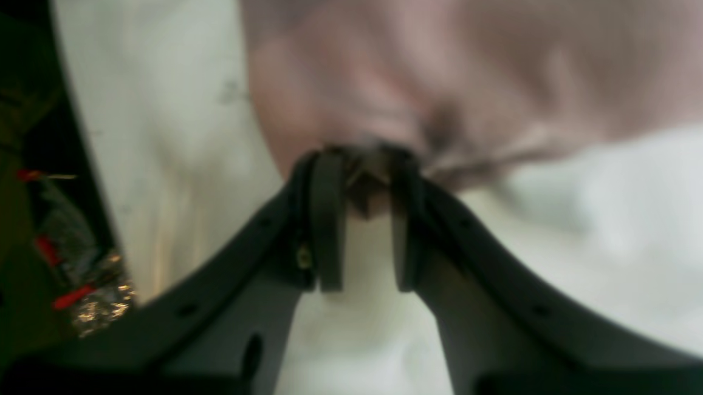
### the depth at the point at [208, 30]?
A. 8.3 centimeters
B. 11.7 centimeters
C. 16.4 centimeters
C

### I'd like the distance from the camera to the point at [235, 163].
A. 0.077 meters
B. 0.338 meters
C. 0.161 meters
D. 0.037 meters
C

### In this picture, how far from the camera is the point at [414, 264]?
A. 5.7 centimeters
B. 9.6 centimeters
B

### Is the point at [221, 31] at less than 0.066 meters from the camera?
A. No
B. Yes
A

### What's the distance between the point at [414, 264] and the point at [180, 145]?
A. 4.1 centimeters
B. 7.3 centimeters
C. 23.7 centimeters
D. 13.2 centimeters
D

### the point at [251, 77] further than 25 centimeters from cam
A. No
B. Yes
A

